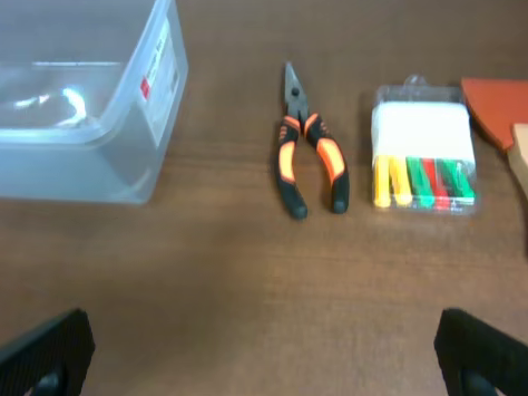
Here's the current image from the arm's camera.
Right or left: which way to slide the gripper toward the container at <46, 73>?
(A) left (B) right
=> (A)
Looking at this frame, how far are the fingertips from the red-black pliers?
(A) 0.116 meters (B) 0.243 meters
=> (B)
What distance separates the container at <46, 73> from the camera?
(A) 0.218 meters (B) 0.377 meters
=> (B)
In the end effector frame, what up/down move lines me up with the container at <46, 73>?
(A) 0.030 meters down (B) 0.030 meters up
=> (B)
